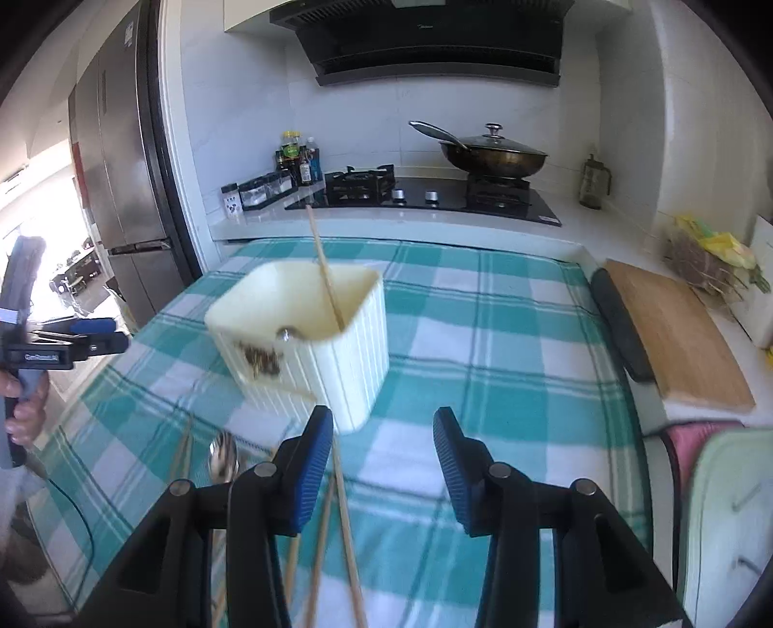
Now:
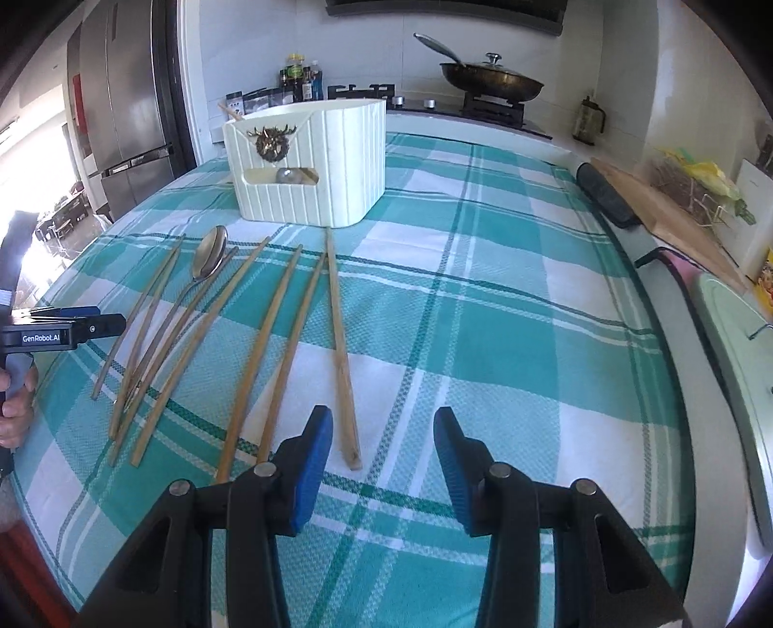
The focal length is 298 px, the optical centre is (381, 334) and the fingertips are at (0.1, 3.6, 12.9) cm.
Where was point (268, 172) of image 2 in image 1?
[264, 380]
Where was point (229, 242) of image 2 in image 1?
[238, 442]
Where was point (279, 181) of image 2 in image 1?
[278, 388]
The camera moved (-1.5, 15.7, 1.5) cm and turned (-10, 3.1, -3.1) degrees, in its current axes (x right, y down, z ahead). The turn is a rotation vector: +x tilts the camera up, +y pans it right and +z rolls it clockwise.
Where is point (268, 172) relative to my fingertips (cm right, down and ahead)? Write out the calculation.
Same point in image 1: (264, 380)
Lens distortion: too large to triangulate
Depth ≈ 25.6 cm
Right of the camera ≈ -11.5 cm
Down from the camera ≈ -16.6 cm
Offset = (right, down, depth) − fingertips = (-11.5, -16.6, 25.6) − (0.1, 3.6, 12.9) = (-11.6, -20.2, 12.7) cm
Is that point where the fingertips would close? no
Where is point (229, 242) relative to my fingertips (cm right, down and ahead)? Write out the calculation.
Same point in image 1: (238, 442)
Lens distortion: too large to triangulate
Depth ≈ 28.2 cm
Right of the camera ≈ -16.5 cm
Down from the camera ≈ -9.9 cm
Offset = (right, down, depth) − fingertips = (-16.5, -9.9, 28.2) − (0.1, 3.6, 12.9) = (-16.6, -13.5, 15.3) cm
Is that point where the fingertips would close? no
